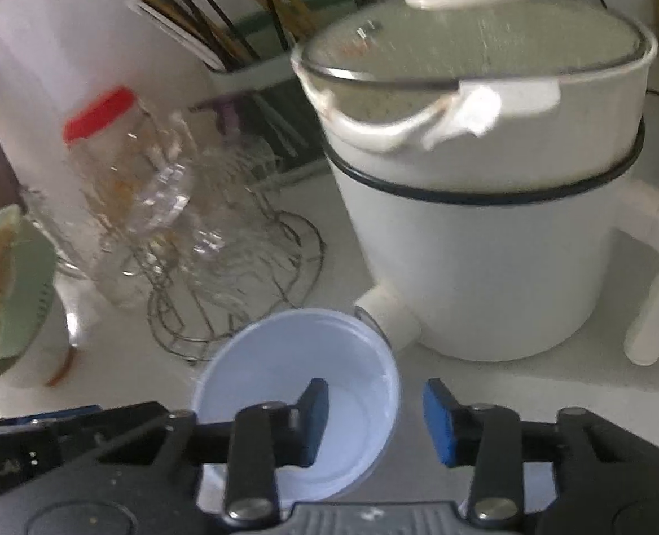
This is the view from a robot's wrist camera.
dist the white electric pot near (481,256) to the point at (620,241) (inches)	7.2
dist the point at (210,153) to the point at (587,387) (inches)	12.4
dist the point at (62,385) to the point at (513,60) (inches)	16.8
dist the point at (586,20) to the point at (172,341) (inches)	13.7
